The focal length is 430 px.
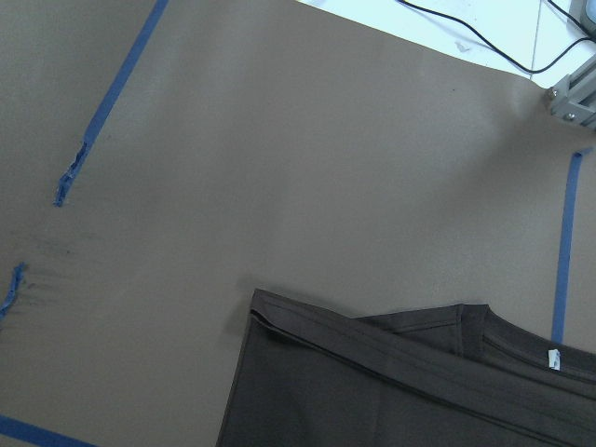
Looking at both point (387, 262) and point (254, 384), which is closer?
point (254, 384)

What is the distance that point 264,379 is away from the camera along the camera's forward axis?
303 millimetres

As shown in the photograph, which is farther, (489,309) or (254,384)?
(489,309)

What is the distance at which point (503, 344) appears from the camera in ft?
1.099

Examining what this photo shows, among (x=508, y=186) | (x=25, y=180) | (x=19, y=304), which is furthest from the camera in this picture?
(x=508, y=186)

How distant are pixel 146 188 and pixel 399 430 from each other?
0.844 feet

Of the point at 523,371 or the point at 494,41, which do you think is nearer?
the point at 523,371

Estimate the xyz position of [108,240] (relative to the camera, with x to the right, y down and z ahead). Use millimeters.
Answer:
(-139, 11, 318)

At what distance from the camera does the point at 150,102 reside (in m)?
0.356

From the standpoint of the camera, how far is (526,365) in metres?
0.333

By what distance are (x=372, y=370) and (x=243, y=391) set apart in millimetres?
93

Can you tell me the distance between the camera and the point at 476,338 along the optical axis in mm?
333

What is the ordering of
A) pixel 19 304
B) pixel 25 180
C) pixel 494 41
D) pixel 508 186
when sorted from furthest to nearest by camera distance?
1. pixel 494 41
2. pixel 508 186
3. pixel 25 180
4. pixel 19 304

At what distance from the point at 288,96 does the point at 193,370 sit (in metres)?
0.235

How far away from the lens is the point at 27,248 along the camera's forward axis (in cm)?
30.9

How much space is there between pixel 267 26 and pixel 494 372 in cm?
34.8

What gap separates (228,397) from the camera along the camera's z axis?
0.297 metres

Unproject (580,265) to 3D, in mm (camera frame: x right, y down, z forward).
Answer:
(239, 34, 365)

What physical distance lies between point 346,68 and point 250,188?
5.81 inches

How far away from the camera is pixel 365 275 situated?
337mm

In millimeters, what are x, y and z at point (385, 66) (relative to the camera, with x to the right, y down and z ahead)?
(80, -147, 400)

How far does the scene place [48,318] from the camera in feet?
0.973

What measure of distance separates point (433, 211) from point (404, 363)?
0.126 metres
